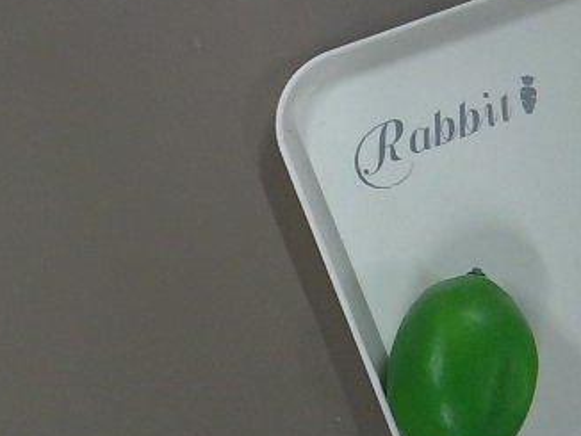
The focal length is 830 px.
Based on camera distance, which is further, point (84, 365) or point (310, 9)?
point (310, 9)

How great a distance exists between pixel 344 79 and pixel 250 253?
0.086 meters

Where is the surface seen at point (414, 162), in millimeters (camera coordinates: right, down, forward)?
(52, -24, 361)

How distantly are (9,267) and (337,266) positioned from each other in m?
0.136

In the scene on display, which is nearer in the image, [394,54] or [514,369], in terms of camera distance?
[514,369]

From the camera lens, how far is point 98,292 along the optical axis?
13.32 inches

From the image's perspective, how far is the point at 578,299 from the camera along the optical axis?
36.2 centimetres

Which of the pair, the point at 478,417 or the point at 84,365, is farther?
the point at 84,365

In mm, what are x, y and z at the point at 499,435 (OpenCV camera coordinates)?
(75, 78, 316)

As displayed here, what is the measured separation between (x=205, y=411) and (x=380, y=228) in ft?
0.342

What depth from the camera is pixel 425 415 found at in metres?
0.314

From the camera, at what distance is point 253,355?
342mm

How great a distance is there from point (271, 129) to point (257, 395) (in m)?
0.112

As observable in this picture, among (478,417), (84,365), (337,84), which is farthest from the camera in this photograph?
(337,84)

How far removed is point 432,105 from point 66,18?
0.536 feet

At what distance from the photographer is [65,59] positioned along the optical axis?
0.350 meters

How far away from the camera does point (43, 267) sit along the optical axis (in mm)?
337

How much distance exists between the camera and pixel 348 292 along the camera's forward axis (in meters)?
0.349

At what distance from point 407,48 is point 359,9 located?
0.028 m

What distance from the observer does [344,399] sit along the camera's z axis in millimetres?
344

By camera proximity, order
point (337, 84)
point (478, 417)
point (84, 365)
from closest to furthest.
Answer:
point (478, 417) → point (84, 365) → point (337, 84)

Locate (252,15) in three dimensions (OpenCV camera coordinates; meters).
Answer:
(-0.017, -0.089, 0.362)

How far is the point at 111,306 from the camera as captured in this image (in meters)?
0.338
